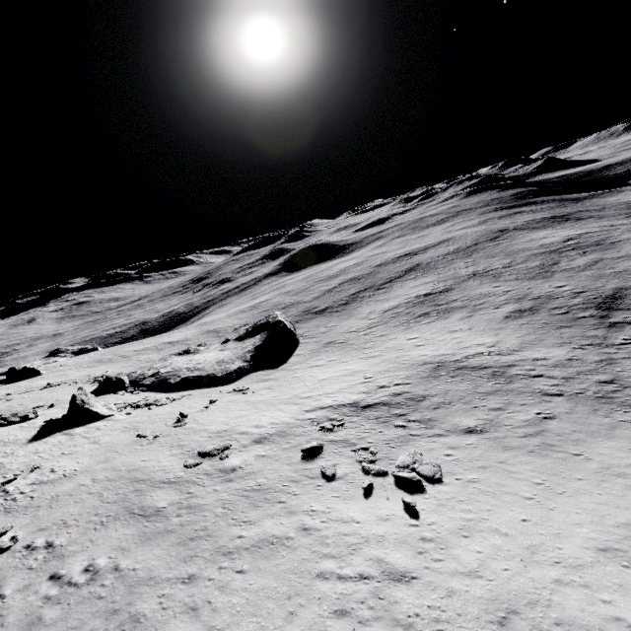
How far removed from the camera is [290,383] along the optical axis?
3231cm

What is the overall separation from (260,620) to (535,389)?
20396mm

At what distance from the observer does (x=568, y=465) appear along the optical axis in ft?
47.3

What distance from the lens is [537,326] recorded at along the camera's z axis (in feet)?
101

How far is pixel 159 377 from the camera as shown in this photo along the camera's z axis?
4112cm

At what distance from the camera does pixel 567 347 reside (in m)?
26.1

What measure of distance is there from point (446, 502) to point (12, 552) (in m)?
18.2

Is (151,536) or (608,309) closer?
(151,536)

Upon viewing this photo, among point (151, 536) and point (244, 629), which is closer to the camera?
point (244, 629)

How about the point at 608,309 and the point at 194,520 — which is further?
the point at 608,309

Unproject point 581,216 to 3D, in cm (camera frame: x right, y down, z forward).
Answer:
(6722, -2507, 7981)

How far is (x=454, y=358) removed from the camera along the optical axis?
2803 cm

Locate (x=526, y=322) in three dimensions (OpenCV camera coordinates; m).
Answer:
(21.72, 0.76, 32.41)

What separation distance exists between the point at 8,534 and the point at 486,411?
82.9 ft

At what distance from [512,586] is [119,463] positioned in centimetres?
2042

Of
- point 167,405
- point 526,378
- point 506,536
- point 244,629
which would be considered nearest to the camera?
point 244,629

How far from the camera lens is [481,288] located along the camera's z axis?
153ft

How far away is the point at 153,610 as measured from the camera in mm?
10016

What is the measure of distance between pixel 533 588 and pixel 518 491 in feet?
15.0

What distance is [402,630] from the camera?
27.9ft

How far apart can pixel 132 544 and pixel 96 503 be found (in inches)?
178

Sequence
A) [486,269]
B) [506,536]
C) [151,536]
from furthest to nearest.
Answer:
[486,269], [151,536], [506,536]

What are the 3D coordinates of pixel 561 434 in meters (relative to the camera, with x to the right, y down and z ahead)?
(12.89, 6.23, 16.53)
